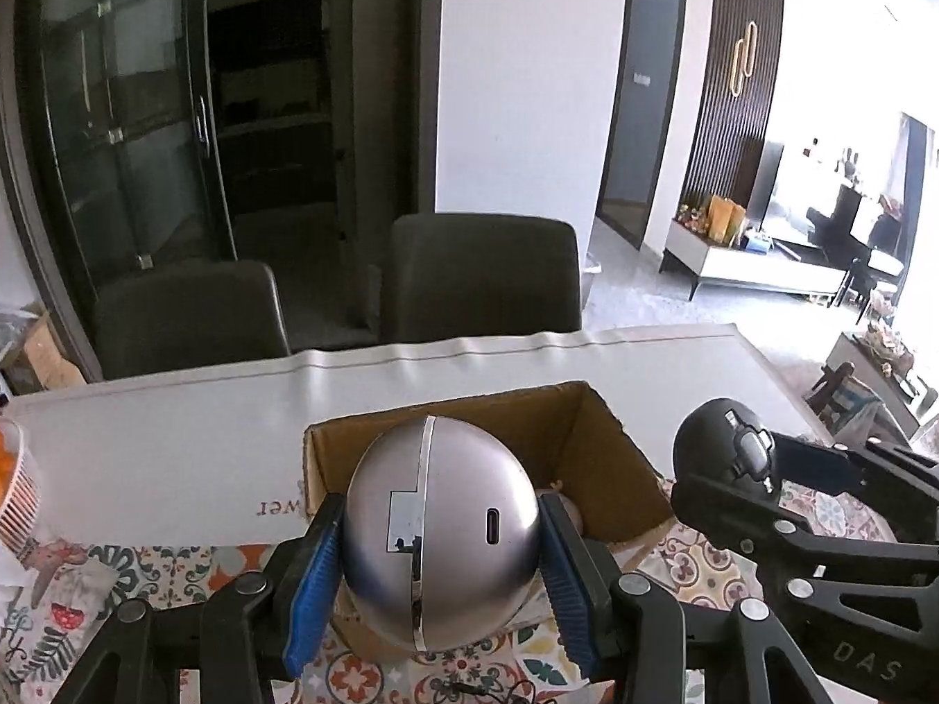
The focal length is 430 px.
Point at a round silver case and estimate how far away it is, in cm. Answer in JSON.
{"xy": [440, 536], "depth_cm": 9.3}
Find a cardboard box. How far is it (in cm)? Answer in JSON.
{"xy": [563, 433], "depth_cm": 38.1}
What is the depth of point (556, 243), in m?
0.76
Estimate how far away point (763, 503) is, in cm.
10.2
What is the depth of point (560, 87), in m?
1.06
